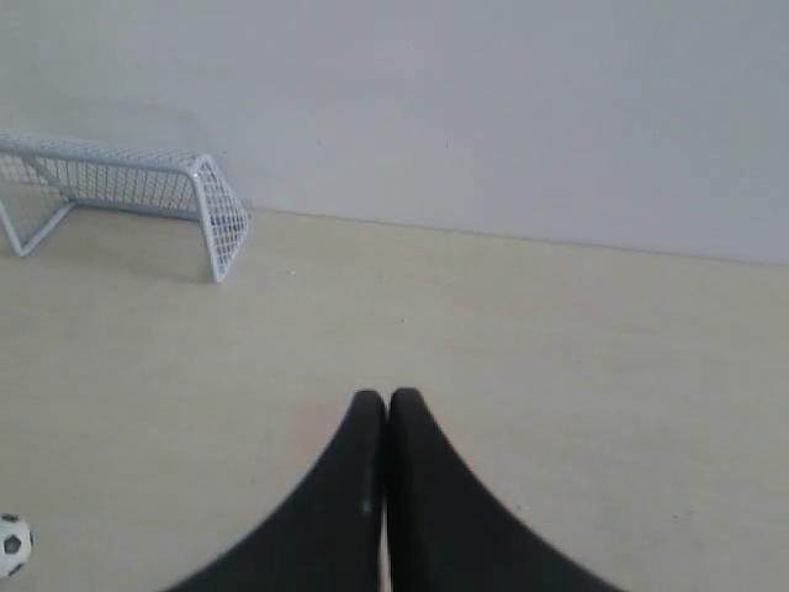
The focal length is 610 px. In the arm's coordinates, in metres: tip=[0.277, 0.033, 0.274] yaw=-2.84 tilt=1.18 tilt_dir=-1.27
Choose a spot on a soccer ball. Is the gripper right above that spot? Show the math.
Soccer ball: at (17, 527)
Where the gripper would land: below the image
Offset right in the image ~ -0.223 m
Offset up in the image ~ 0.102 m
Image right, in the arm's axes = (cos(yaw), sin(yaw)) = (cos(-2.84), sin(-2.84)) = (-0.955, -0.297)
Image up, in the arm's axes = (-sin(yaw), cos(yaw)) = (0.297, -0.955)
Move = offset right * image right + offset up * image up = -0.223 * (-0.955, -0.297) + 0.102 * (0.297, -0.955) = (0.243, -0.031) m
Target = tip + move = (0.277, 0.033) + (0.243, -0.031) = (0.520, 0.002) m
Distance to move = sqrt(0.243**2 + (-0.031)**2) = 0.245 m
Lined up (within 0.02 m)? 0.245 >= 0.02, so no
